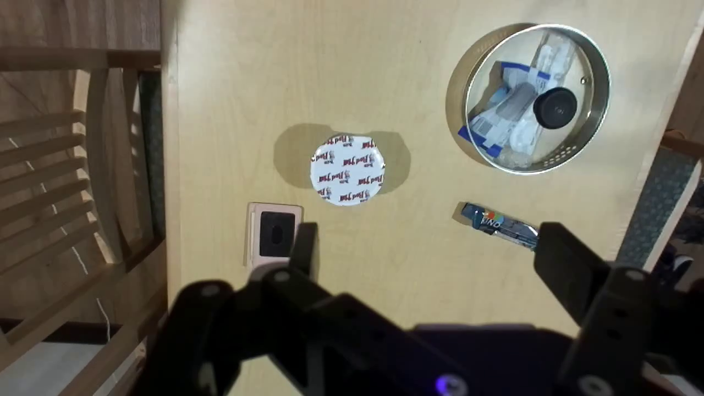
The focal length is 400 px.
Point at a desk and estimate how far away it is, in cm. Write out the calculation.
Position in the image: (242, 82)
Endpoints: (167, 167), (648, 167)
Size in the image = 648 - 167 = 481 px
Real size ≈ 73.4 cm
Distance = focal length · real size / size in the image = 400 · 73.4 / 481 = 61.0 cm
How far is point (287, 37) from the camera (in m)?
0.542
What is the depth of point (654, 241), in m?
1.058
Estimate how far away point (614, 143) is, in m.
0.615
